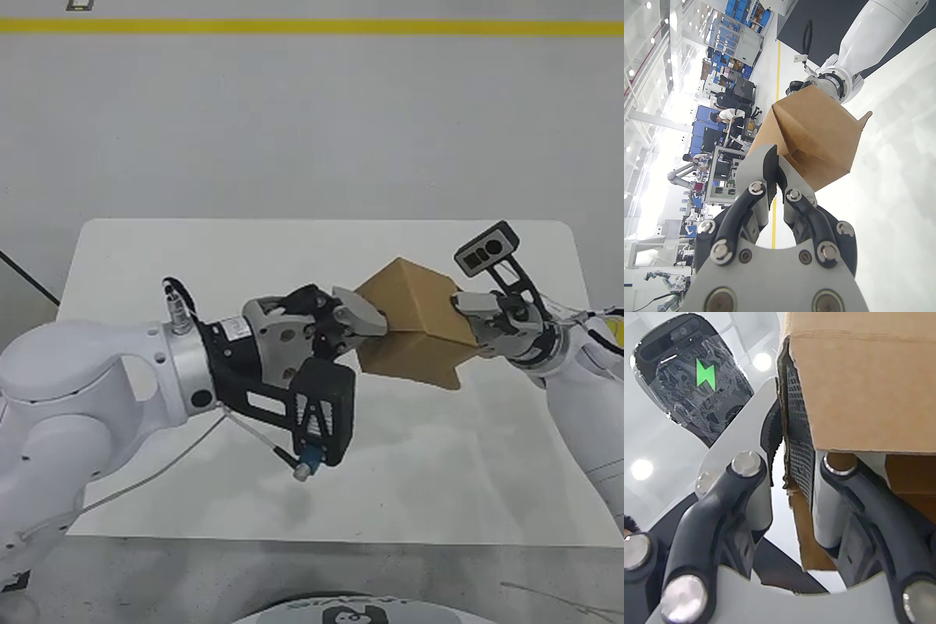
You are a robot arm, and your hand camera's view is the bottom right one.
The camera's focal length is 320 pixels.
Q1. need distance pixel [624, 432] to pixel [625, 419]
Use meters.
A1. About 0.153 meters.

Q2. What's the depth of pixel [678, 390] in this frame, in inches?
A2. About 20.6 inches.

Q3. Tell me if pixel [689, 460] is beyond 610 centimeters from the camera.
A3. No.

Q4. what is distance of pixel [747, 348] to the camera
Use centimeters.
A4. About 406.1 centimeters.

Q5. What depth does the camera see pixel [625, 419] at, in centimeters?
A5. About 356.8 centimeters.

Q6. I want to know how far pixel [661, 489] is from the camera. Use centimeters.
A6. About 441.4 centimeters.

